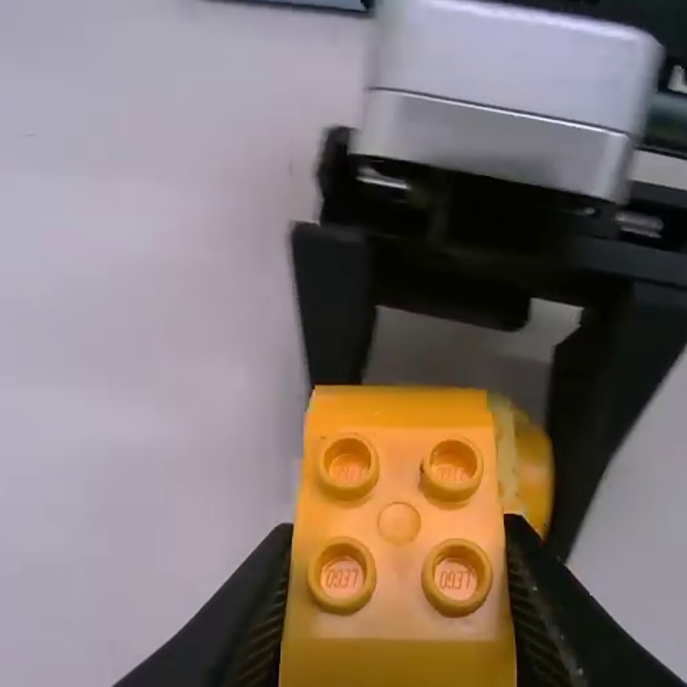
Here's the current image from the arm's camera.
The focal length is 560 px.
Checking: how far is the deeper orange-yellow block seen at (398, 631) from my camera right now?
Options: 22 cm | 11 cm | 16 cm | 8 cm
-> 8 cm
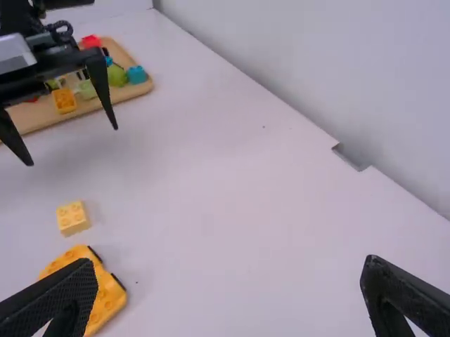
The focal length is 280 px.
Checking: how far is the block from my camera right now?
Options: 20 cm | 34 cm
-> 34 cm
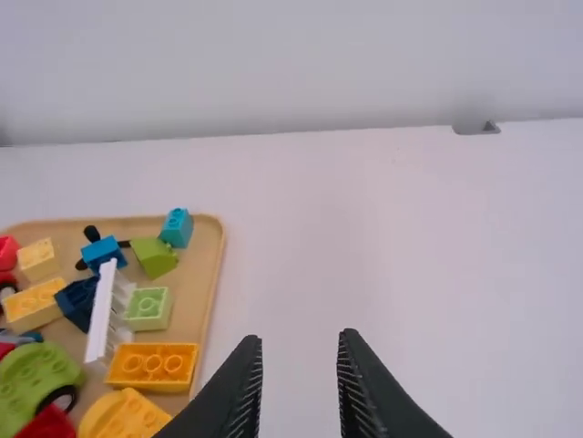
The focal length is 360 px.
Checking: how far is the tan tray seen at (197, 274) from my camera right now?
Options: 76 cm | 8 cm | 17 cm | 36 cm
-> 36 cm
